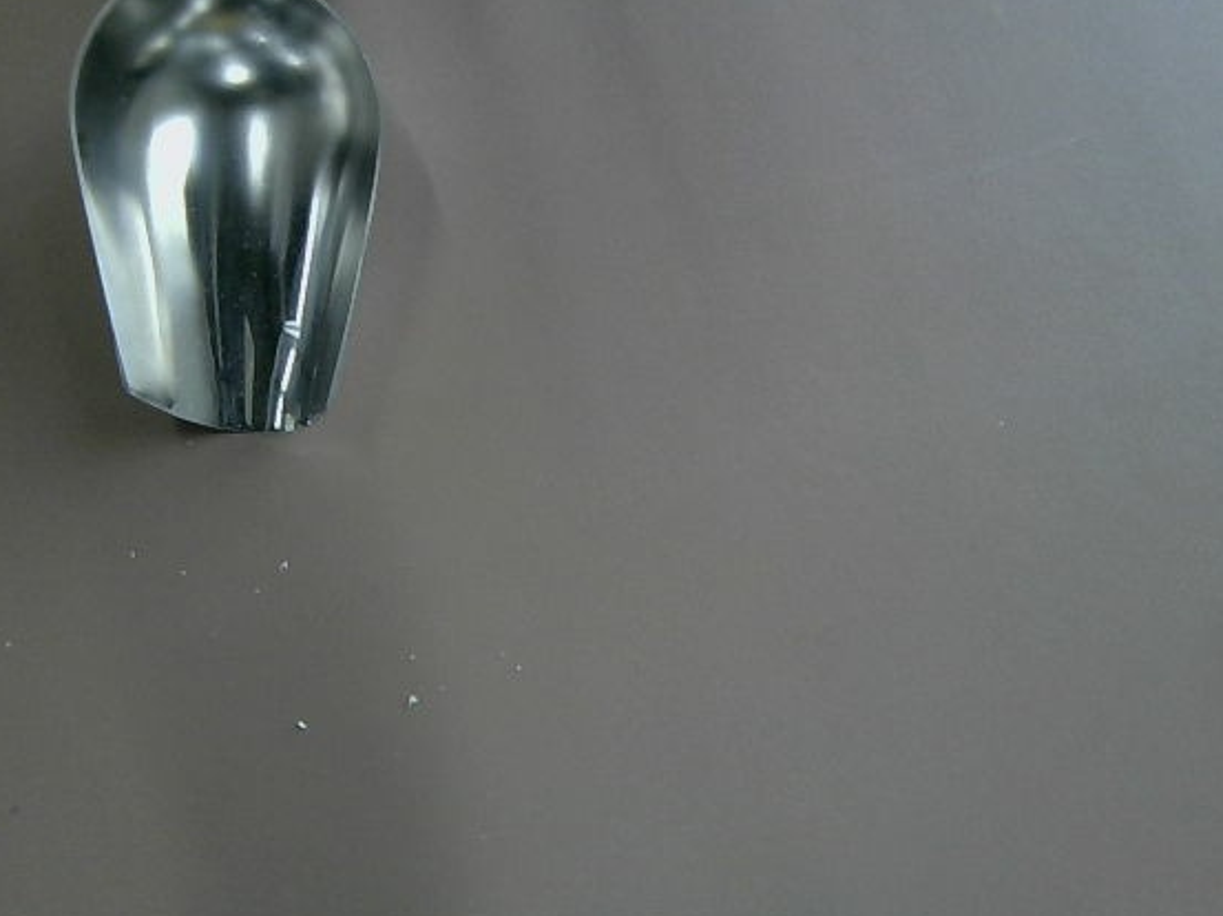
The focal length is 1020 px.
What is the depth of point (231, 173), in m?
0.324
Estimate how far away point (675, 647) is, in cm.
35.0
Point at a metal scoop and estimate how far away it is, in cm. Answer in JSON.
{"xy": [224, 87], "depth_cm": 31.8}
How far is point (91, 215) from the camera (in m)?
0.321
